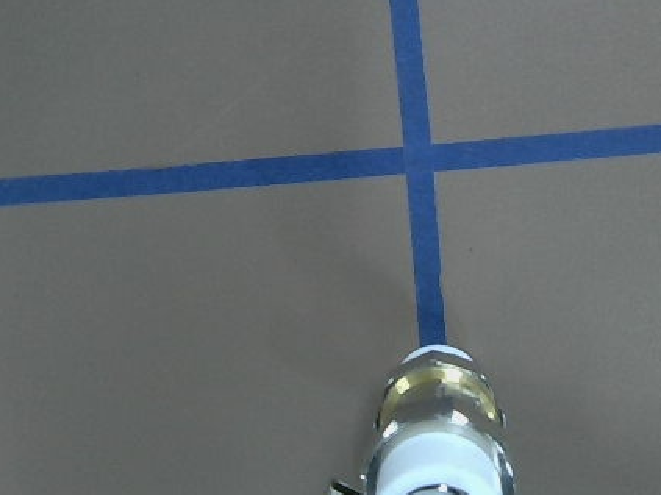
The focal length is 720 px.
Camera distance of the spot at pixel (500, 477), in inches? ~8 in
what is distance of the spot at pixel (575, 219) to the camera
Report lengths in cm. ~25 cm
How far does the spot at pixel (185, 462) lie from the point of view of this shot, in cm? ~28 cm
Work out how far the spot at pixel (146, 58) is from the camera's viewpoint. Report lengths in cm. ~26 cm
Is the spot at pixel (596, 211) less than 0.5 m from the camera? yes
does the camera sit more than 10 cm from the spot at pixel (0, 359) yes
